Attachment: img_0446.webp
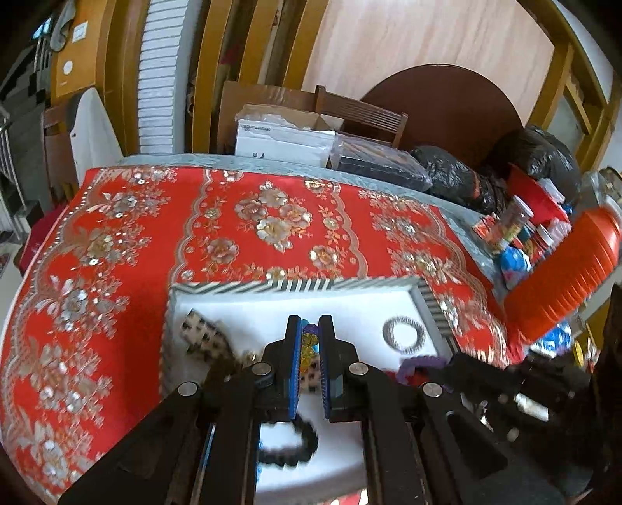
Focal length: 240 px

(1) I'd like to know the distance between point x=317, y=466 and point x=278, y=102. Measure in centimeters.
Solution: 98.5
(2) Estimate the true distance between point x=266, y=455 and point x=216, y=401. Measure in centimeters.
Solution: 15.3
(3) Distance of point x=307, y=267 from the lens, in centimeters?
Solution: 33.3
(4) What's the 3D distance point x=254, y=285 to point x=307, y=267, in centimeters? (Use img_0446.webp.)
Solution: 10.3
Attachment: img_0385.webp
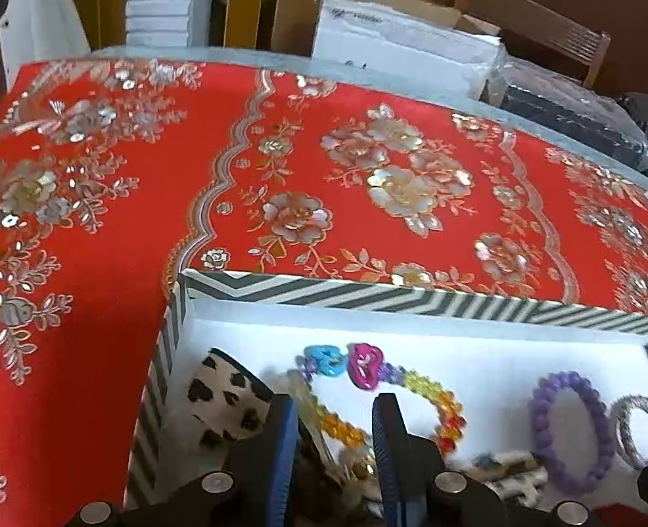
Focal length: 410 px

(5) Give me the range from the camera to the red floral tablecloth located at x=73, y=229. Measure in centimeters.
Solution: 22.0
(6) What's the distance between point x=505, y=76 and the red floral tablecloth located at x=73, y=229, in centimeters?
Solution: 55.6
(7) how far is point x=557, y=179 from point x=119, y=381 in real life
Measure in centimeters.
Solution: 42.9
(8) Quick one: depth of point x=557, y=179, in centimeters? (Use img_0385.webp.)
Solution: 37.6
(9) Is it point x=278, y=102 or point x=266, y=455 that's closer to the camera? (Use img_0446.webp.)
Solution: point x=266, y=455
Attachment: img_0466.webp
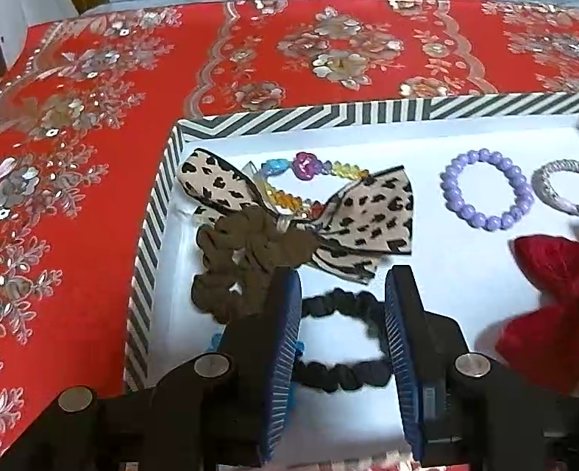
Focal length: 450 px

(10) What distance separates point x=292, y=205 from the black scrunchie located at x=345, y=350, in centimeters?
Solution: 10.3
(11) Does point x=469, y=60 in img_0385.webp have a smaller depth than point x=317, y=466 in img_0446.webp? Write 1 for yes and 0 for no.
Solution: 0
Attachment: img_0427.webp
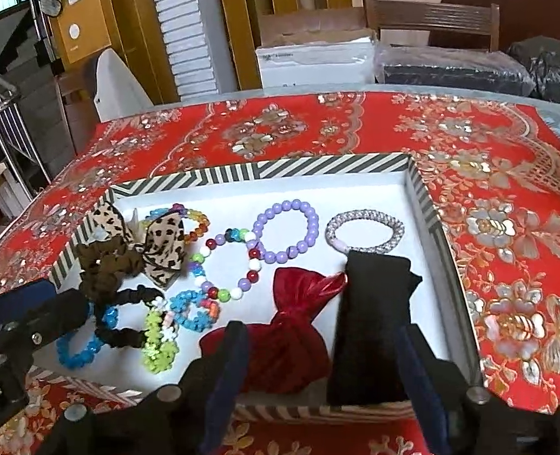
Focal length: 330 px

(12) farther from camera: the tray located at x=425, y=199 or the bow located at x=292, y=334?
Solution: tray
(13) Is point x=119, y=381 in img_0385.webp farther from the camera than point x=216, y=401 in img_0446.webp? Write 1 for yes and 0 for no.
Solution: 1
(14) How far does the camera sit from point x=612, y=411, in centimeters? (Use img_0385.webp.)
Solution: 19.1
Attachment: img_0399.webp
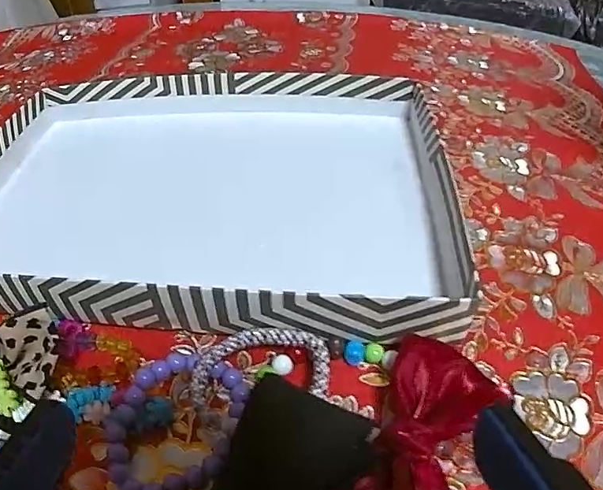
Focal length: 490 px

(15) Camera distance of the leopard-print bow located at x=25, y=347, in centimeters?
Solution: 18.7
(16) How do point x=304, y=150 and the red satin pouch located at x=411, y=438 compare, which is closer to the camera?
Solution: red satin pouch located at x=411, y=438
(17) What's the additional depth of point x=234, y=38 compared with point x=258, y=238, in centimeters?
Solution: 26.1
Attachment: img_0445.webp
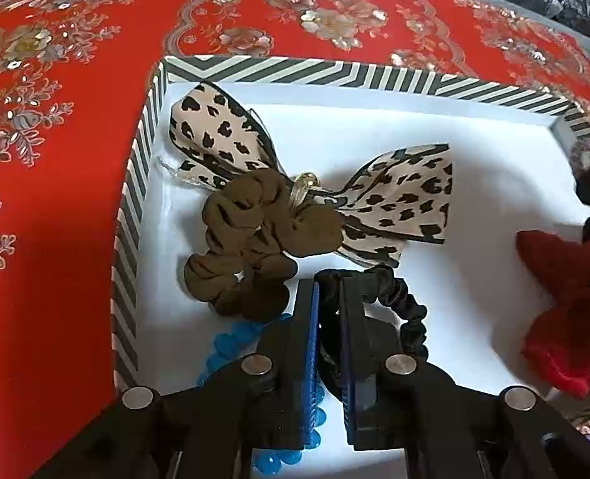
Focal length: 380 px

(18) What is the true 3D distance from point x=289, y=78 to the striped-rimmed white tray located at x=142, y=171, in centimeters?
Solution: 10.8
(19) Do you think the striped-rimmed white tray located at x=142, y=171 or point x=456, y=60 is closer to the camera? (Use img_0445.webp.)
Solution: striped-rimmed white tray located at x=142, y=171
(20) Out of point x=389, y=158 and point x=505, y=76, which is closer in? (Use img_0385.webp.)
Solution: point x=389, y=158
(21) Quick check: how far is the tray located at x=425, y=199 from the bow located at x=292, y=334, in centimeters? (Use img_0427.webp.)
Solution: 14.9
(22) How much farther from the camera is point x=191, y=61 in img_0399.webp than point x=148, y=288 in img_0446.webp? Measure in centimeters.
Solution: 25.2
